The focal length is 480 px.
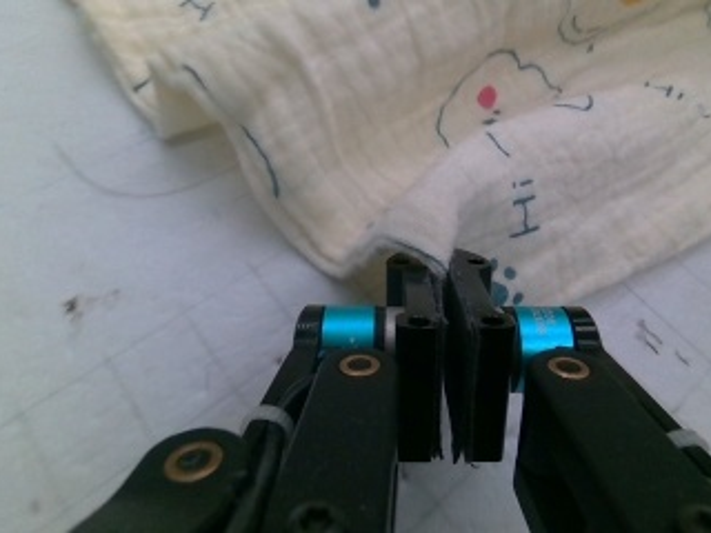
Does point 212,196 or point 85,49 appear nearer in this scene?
point 212,196

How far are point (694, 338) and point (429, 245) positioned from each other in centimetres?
8.5

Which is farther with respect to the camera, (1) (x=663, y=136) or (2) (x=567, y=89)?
(2) (x=567, y=89)

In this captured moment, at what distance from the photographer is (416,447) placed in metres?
0.078

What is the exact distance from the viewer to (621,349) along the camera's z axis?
0.122 meters

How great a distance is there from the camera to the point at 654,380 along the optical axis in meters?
0.118

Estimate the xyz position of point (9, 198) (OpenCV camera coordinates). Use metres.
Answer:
(-0.095, -0.019, 0.138)

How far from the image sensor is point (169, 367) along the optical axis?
0.117 metres

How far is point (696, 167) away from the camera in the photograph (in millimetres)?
148

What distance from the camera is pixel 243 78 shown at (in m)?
0.123

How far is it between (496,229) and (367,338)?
0.046 m

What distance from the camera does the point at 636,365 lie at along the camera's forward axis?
0.120 metres

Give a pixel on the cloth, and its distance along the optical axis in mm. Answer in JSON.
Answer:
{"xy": [538, 145], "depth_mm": 116}

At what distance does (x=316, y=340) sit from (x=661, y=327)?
10.0 cm

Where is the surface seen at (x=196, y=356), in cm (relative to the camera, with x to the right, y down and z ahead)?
(-3.8, 2.2, 11.8)

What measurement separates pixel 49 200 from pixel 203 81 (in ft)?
0.201

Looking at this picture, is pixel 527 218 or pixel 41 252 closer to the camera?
pixel 527 218

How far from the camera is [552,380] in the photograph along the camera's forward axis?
0.065 meters
